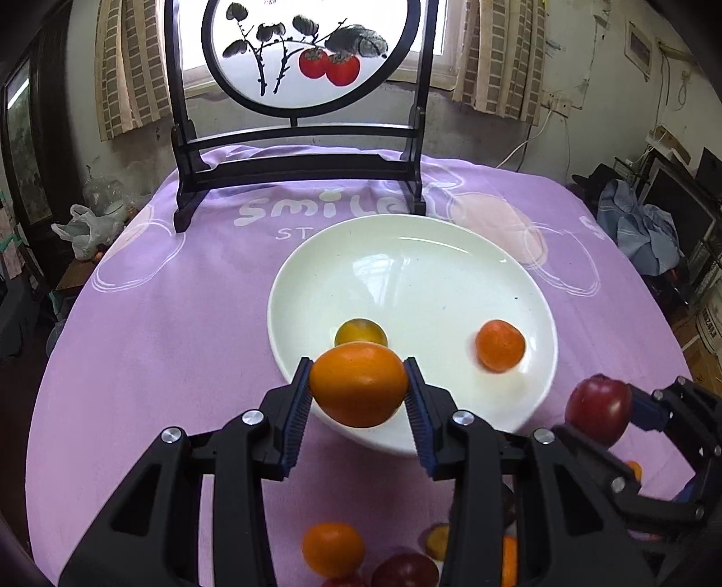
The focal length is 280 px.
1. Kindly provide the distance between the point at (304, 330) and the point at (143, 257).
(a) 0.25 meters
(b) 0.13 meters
a
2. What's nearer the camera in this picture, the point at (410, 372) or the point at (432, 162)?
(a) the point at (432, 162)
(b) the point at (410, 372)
b
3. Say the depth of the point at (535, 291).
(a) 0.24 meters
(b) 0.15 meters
a
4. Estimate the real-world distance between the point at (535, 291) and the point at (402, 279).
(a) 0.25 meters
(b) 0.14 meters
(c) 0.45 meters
b
